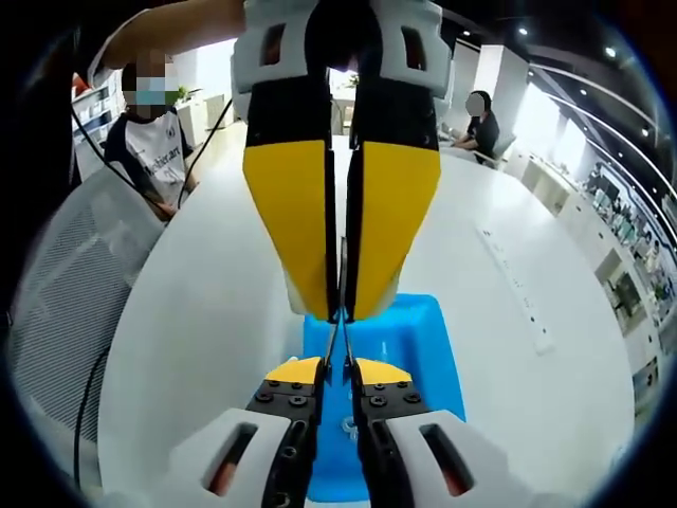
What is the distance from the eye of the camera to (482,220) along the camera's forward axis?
0.415 metres

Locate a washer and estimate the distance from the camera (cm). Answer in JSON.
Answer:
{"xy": [348, 427], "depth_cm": 15.2}

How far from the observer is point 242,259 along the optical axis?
0.269m

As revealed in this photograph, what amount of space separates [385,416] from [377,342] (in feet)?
0.519

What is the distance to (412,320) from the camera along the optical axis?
0.216 metres

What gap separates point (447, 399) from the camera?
0.143 metres

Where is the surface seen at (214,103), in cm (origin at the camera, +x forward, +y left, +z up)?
(249.4, 201.6, 248.1)

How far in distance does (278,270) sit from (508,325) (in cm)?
32.1

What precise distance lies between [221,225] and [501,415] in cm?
45.7

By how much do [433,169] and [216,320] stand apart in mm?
239

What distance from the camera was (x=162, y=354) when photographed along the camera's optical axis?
16.5 cm

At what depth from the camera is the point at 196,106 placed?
207.6 cm

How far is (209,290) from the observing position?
0.231m

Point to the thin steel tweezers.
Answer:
[334,340]

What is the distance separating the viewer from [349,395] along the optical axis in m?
0.174

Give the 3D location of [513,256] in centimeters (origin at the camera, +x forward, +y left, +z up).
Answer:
(34.5, -34.0, 0.4)

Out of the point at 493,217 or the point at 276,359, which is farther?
the point at 493,217

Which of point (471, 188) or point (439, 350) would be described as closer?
point (439, 350)

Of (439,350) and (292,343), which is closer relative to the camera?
(439,350)
